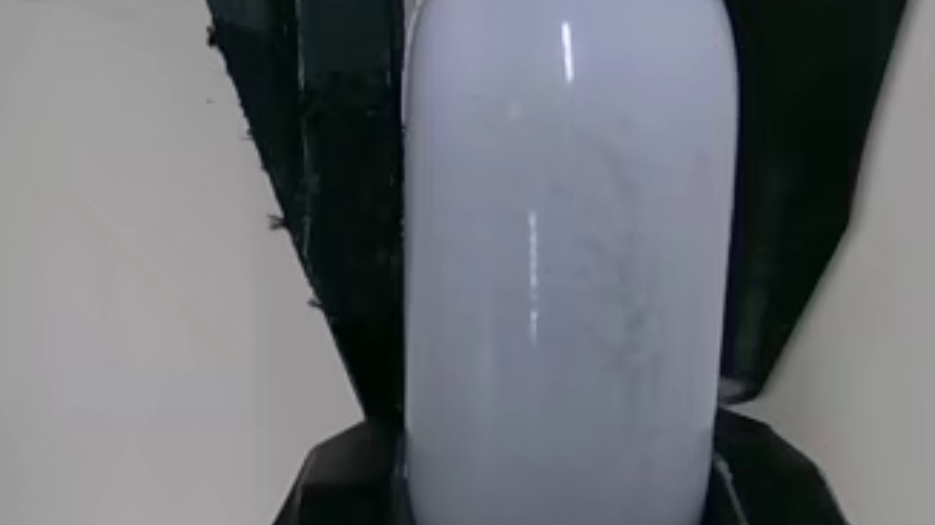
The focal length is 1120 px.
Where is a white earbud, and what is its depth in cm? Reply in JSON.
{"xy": [572, 50], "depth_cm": 6.8}
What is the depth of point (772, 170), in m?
0.08
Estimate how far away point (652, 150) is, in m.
0.07
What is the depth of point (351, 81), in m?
0.08
